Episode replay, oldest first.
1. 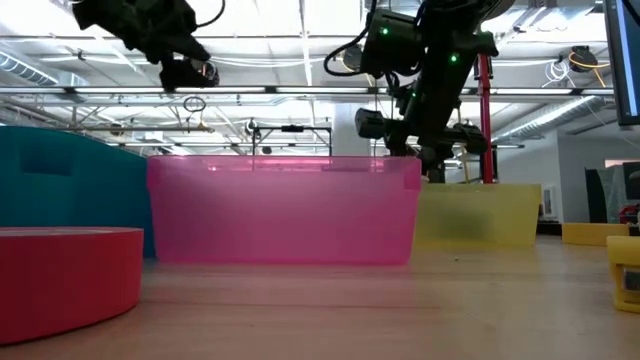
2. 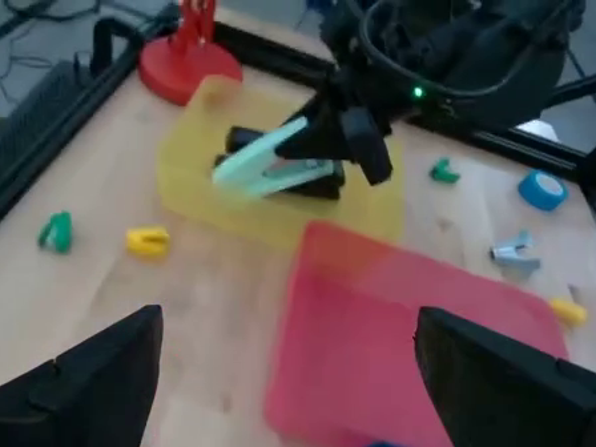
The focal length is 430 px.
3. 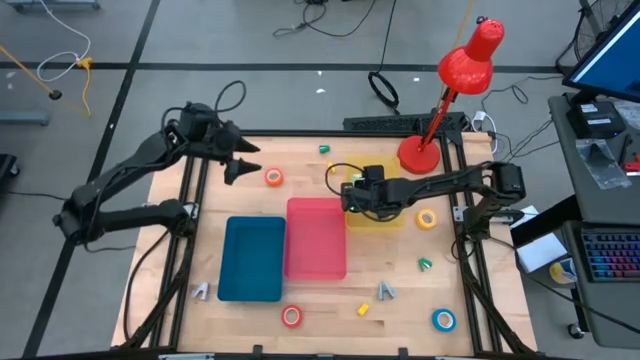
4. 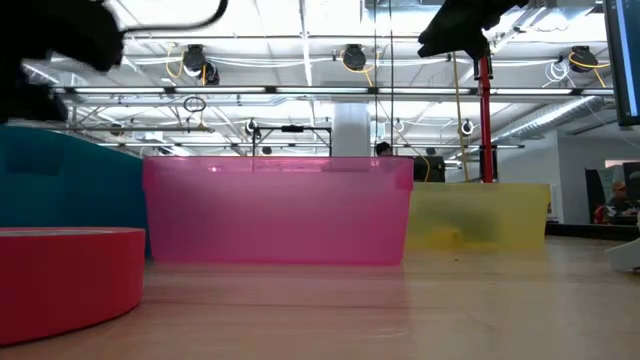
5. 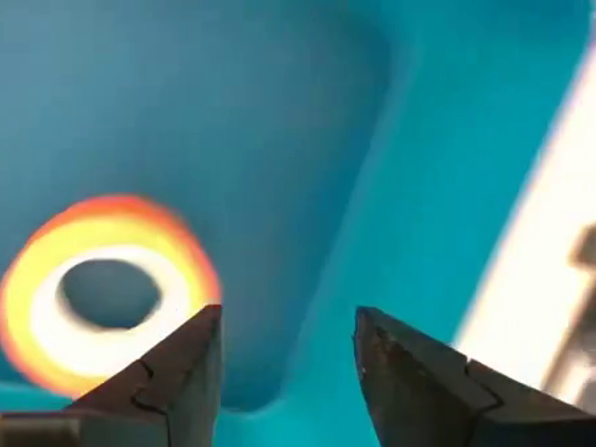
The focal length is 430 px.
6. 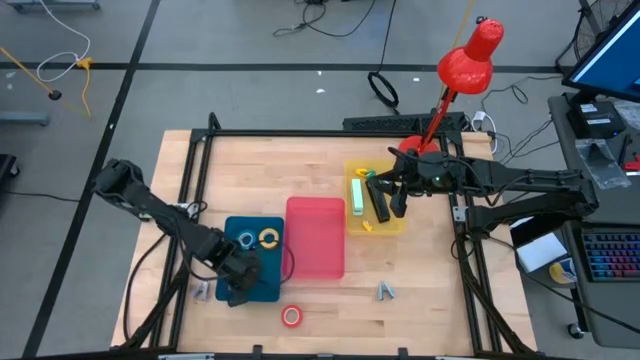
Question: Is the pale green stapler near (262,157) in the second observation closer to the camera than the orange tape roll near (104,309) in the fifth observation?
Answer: no

